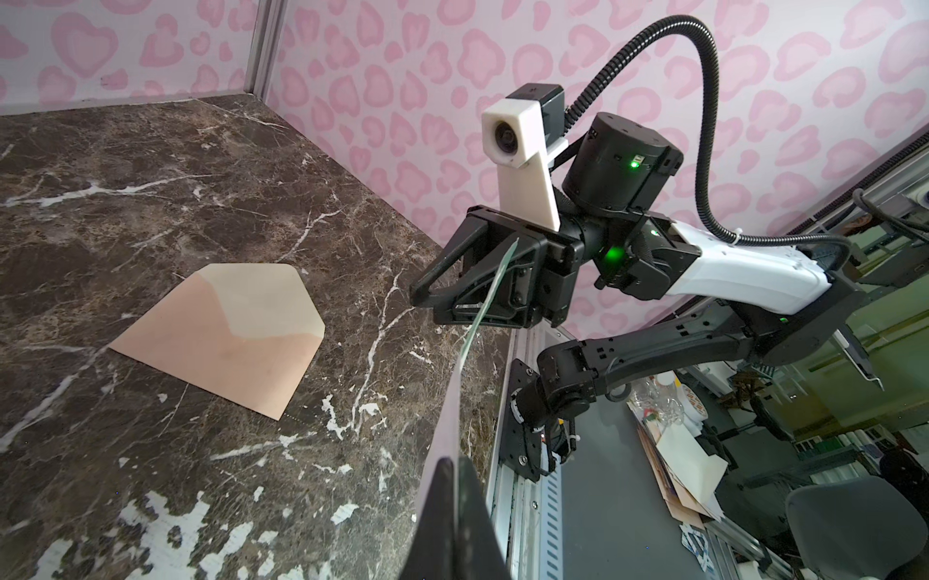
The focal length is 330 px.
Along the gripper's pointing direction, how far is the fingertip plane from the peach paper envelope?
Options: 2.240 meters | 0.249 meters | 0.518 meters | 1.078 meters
0.249 meters
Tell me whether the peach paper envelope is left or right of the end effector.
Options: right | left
left
